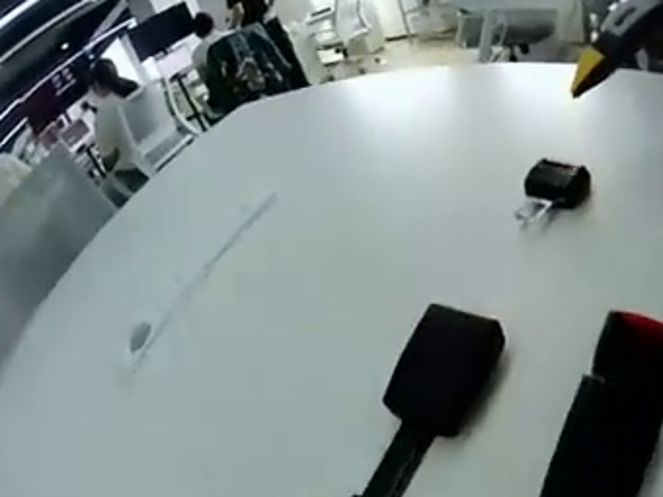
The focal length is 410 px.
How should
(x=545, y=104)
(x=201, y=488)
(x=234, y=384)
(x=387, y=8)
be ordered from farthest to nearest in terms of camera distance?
(x=387, y=8) → (x=545, y=104) → (x=234, y=384) → (x=201, y=488)

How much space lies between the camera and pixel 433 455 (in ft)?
0.69

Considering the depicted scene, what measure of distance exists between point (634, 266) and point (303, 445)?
0.884 feet

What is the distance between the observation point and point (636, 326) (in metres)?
0.18

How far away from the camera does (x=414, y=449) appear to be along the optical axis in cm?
21.4

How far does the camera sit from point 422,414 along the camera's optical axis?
0.21 m

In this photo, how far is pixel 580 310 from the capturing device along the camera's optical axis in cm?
23.7

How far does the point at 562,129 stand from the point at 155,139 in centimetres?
234.3

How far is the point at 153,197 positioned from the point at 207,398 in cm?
56.4

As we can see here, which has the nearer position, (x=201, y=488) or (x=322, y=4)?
(x=201, y=488)

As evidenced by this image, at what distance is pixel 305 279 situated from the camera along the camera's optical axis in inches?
14.70

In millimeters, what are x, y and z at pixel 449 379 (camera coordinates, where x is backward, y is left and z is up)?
(-215, -65, -73)

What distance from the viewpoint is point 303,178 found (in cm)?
53.1

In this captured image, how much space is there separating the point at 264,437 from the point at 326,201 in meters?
0.27

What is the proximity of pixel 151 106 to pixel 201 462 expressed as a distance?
2533 millimetres

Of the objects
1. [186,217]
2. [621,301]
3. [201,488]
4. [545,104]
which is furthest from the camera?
[186,217]

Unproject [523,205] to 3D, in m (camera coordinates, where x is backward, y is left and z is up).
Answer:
(-0.334, -0.165, 0.042)

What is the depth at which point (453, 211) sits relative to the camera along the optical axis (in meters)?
0.36

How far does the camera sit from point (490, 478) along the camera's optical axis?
0.606 feet

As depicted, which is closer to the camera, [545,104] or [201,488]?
[201,488]

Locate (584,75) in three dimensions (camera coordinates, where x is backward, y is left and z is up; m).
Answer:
(-0.265, -0.185, 0.150)

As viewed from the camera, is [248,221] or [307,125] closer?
[248,221]

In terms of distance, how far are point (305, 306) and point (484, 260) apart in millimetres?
152
